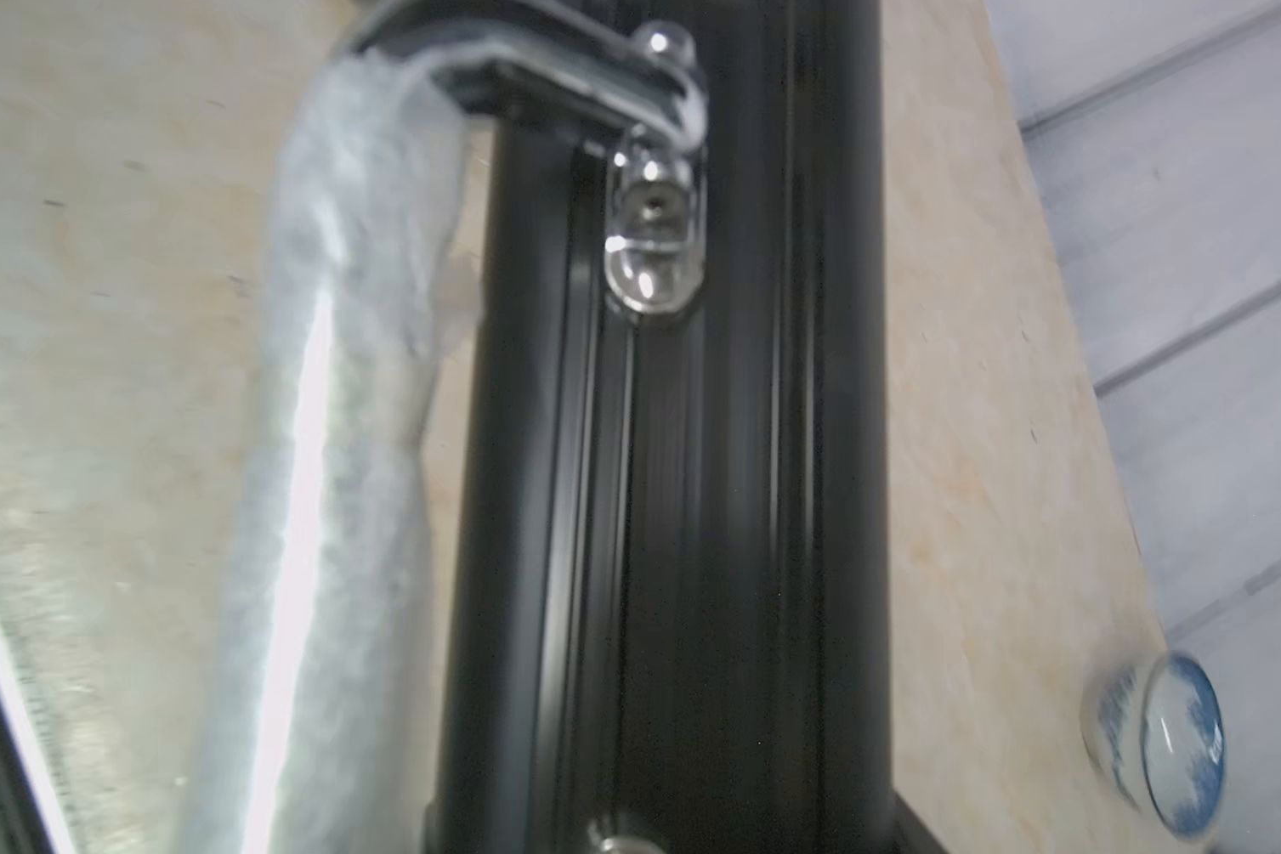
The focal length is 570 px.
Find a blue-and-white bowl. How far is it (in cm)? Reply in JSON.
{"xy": [1153, 727], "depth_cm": 39.2}
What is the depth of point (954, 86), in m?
0.44
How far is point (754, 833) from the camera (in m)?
0.06
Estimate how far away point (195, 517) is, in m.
0.21
